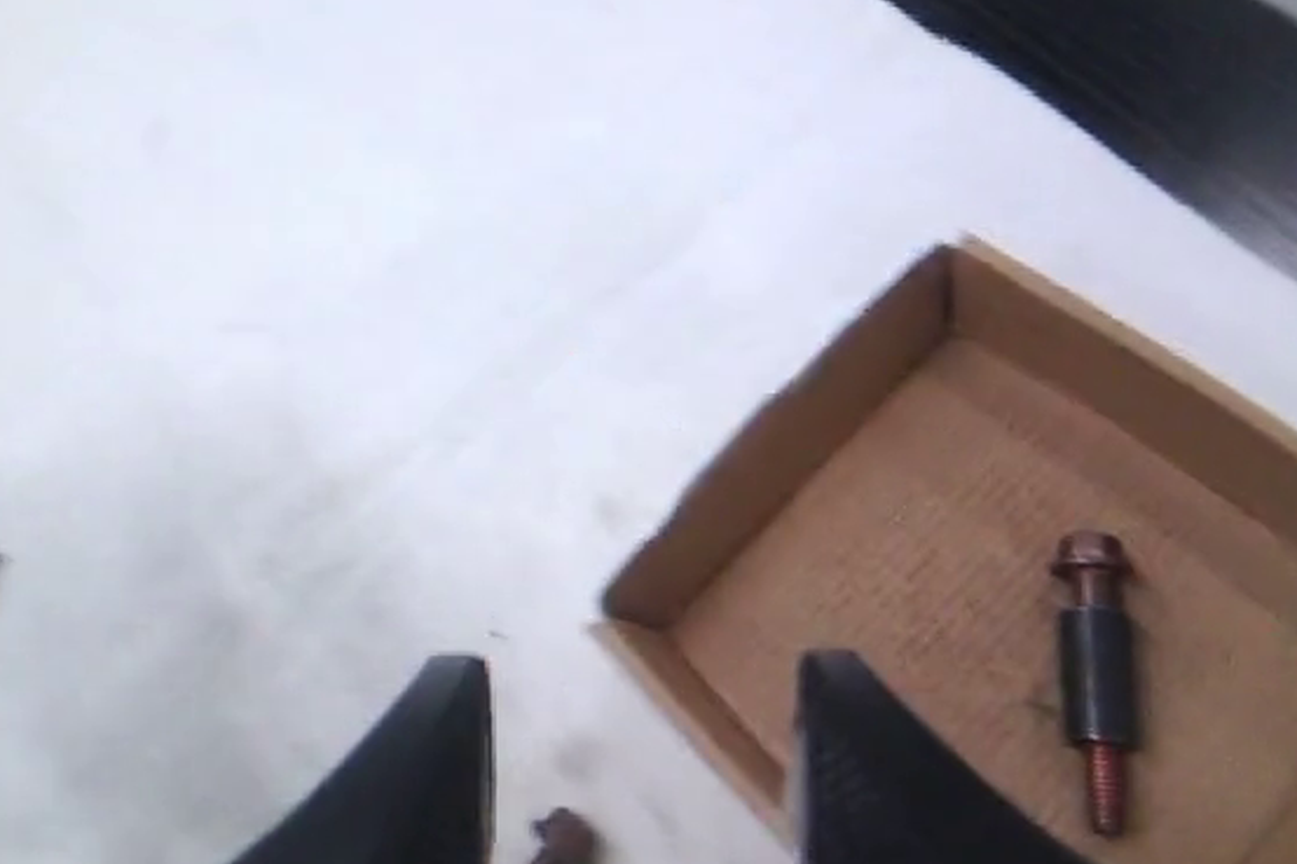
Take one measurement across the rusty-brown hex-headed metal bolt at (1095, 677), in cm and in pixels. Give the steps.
Real span ~ 7.5 cm
Opposite edges: (1090, 532), (1101, 833)
Span in pixels = sqrt((1101 - 1090)**2 + (833 - 532)**2) = 301 px
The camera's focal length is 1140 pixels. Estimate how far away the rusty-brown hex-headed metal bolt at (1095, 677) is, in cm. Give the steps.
Distance = focal length * real span / span in pixels = 1140 * 7.5 / 301 = 28.4 cm
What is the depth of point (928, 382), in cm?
34.0
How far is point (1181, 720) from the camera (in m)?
0.288
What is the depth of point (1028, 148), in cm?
36.2
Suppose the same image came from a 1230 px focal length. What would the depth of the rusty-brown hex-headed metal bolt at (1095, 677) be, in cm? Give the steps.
Distance = focal length * real span / span in pixels = 1230 * 7.5 / 301 = 30.6 cm
